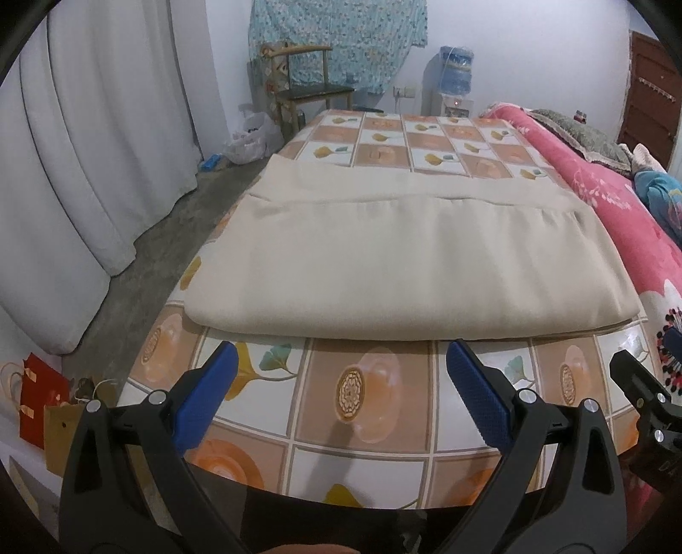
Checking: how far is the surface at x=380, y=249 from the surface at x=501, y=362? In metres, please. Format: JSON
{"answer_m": 0.144}
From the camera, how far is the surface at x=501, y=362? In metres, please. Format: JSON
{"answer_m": 0.182}
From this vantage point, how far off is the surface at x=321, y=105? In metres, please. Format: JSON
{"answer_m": 1.735}
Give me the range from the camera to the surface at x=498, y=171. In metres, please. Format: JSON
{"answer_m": 0.400}
